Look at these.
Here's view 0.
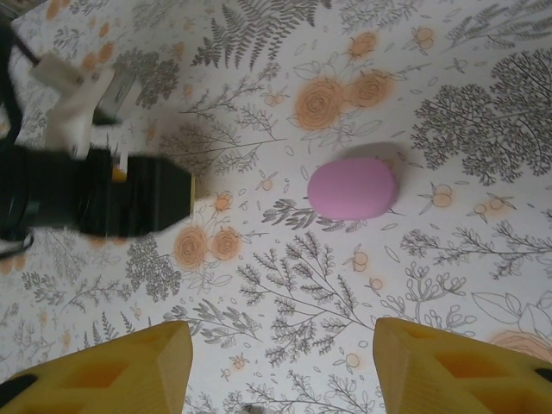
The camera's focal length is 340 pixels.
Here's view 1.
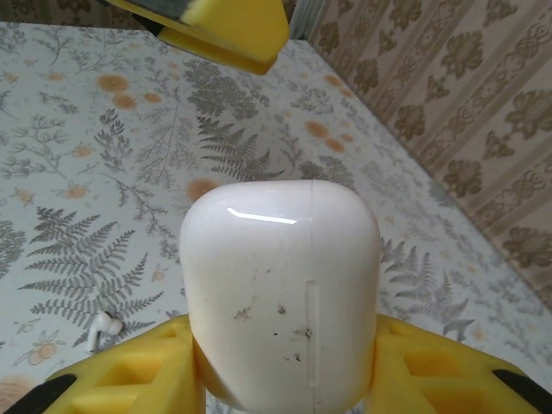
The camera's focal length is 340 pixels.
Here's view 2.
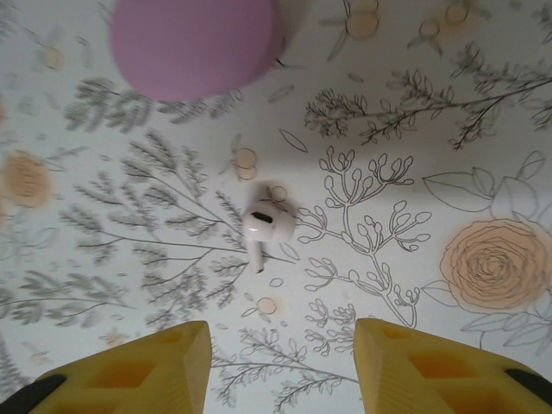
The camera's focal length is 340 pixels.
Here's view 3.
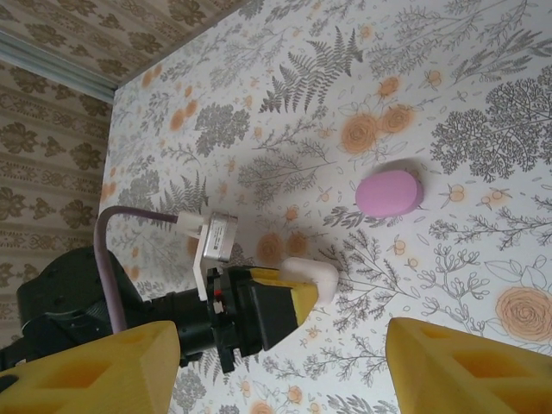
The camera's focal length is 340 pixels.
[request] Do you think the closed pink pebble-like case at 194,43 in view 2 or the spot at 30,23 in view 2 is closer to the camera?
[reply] Closer: the closed pink pebble-like case at 194,43 in view 2
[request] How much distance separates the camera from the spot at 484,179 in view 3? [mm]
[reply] Roughly 282 mm from the viewpoint.
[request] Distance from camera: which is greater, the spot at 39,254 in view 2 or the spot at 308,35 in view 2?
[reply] The spot at 39,254 in view 2 is further away.
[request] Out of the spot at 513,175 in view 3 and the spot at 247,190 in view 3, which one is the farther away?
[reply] My answer is the spot at 247,190 in view 3.
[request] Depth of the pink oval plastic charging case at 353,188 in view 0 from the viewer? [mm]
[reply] 222 mm, roughly.
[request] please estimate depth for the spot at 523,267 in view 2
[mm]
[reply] Maybe 128 mm.
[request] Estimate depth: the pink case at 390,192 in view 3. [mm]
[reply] The camera is 305 mm from the pink case at 390,192 in view 3.
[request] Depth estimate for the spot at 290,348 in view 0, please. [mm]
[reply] It's 253 mm away.
